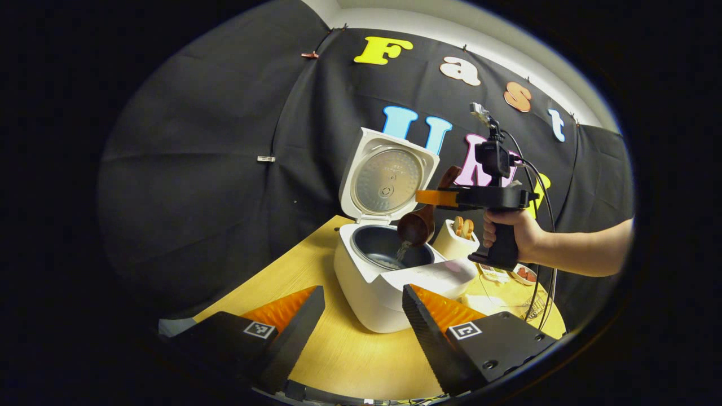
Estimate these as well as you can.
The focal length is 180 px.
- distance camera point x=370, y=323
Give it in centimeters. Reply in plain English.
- Along the camera's viewing axis, point x=370, y=323 is 26 centimeters out.
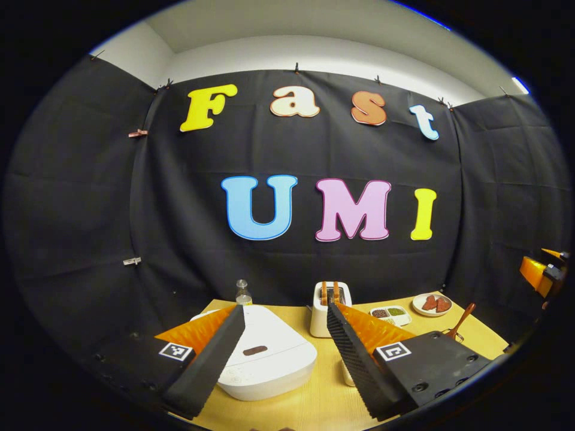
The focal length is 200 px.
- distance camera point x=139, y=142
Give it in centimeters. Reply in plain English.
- Along the camera's viewing axis, point x=139, y=142 is 74 centimeters out.
